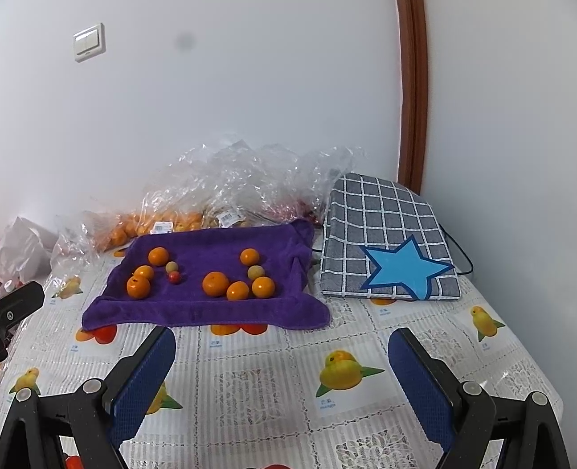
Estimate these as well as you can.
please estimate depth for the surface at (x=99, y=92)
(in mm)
About 496 millimeters.

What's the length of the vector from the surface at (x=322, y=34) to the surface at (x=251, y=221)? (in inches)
Estimated: 19.2 inches.

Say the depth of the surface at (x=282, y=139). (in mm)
Maybe 654 millimeters.

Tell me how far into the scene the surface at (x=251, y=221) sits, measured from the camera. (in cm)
It's 57.5 centimeters away.

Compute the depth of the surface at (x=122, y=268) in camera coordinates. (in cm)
Looks like 44.3 centimeters.

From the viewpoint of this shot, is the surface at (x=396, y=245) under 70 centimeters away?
Yes.

